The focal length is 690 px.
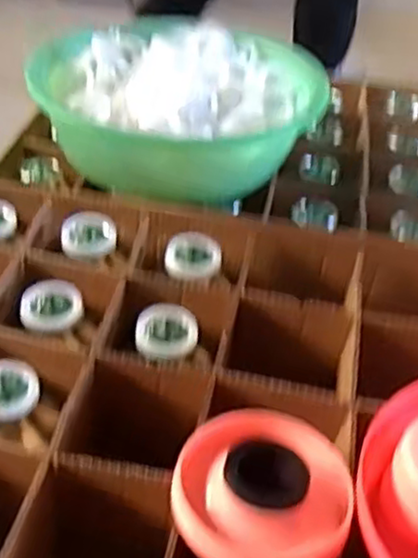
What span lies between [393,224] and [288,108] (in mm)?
184

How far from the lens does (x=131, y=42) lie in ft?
3.168

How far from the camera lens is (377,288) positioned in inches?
31.78

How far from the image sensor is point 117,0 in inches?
93.93

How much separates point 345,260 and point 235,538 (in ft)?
1.311

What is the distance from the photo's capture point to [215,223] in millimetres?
797

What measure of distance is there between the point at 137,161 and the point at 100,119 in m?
0.060

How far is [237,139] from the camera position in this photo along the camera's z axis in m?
0.777

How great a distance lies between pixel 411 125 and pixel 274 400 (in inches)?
23.25

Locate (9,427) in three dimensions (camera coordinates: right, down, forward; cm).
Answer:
(-17.0, 12.7, 57.3)

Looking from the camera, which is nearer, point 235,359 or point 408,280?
point 235,359

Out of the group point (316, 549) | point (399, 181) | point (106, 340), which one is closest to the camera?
point (316, 549)

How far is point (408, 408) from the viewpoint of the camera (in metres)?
0.535

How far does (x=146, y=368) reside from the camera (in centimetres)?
60.4

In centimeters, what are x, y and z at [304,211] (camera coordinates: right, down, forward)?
(11.3, -8.0, 86.4)

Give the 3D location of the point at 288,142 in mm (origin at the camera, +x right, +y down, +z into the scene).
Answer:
(92, -158, 849)

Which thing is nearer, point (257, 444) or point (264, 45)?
point (257, 444)

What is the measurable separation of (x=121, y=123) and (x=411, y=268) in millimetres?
356

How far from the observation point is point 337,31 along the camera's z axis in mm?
2048

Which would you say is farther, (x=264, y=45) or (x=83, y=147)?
(x=264, y=45)

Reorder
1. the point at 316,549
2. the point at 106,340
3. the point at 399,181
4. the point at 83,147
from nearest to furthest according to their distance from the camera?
the point at 316,549 → the point at 106,340 → the point at 83,147 → the point at 399,181

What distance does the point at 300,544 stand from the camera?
0.472 m

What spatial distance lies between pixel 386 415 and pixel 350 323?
0.552ft
